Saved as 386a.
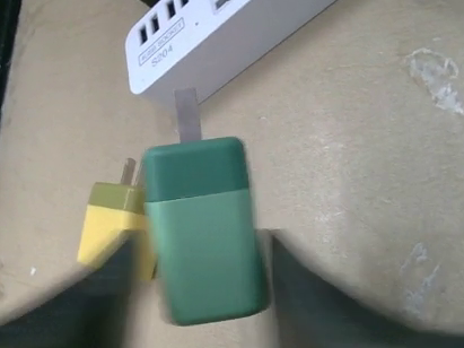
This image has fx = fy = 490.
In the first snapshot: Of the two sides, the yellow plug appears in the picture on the left.
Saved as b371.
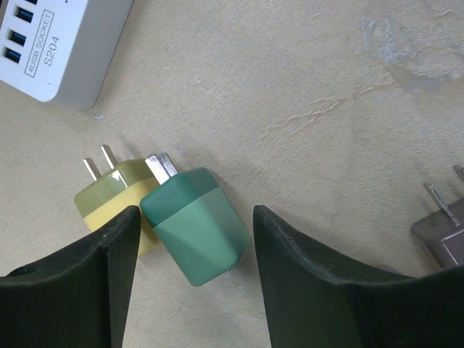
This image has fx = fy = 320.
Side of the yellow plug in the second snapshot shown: left.
